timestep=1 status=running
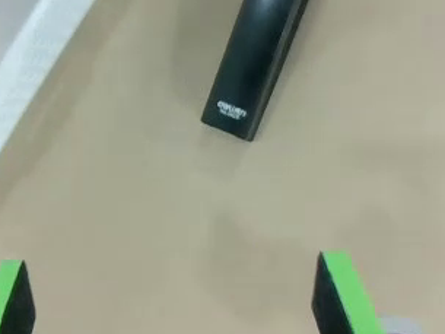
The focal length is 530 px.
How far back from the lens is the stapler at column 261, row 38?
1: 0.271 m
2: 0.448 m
1: 0.271 m
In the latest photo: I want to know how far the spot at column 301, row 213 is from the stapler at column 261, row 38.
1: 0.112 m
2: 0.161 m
1: 0.112 m
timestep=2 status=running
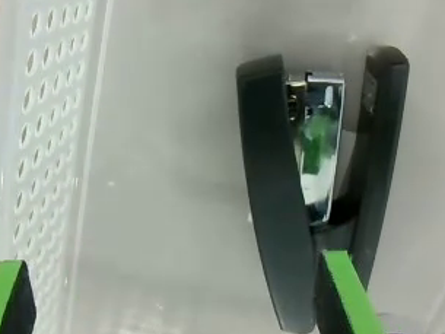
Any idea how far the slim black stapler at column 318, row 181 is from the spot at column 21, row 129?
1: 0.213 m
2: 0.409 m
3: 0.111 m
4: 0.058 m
3: 0.111 m
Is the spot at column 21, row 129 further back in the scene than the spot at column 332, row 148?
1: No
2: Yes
1: No
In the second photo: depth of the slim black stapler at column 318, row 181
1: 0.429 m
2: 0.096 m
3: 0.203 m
3: 0.203 m
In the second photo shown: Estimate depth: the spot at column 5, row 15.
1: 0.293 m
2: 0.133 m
2: 0.133 m
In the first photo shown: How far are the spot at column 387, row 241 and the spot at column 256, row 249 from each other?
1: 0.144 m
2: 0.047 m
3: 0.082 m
3: 0.082 m
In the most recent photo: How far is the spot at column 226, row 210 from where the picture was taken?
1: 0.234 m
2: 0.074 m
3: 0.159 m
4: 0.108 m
1: 0.234 m
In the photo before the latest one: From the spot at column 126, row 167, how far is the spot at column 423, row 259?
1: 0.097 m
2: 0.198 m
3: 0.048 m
2: 0.198 m
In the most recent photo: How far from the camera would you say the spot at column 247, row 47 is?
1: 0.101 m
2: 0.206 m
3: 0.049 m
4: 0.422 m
2: 0.206 m
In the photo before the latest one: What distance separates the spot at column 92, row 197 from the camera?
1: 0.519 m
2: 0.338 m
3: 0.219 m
2: 0.338 m
